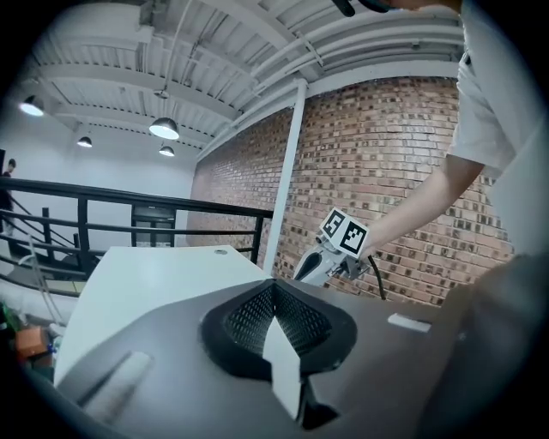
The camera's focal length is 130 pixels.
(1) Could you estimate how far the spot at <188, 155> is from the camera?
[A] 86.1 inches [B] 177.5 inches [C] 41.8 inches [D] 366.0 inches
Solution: B
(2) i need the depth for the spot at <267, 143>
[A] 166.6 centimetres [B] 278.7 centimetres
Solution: A
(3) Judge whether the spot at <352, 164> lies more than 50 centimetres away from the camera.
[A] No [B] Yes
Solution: B
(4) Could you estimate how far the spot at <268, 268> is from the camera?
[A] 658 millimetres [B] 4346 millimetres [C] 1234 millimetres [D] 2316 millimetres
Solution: C
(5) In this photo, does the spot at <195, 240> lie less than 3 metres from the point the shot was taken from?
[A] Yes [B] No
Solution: B
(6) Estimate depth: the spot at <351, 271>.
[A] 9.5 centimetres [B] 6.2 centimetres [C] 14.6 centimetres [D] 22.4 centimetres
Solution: D
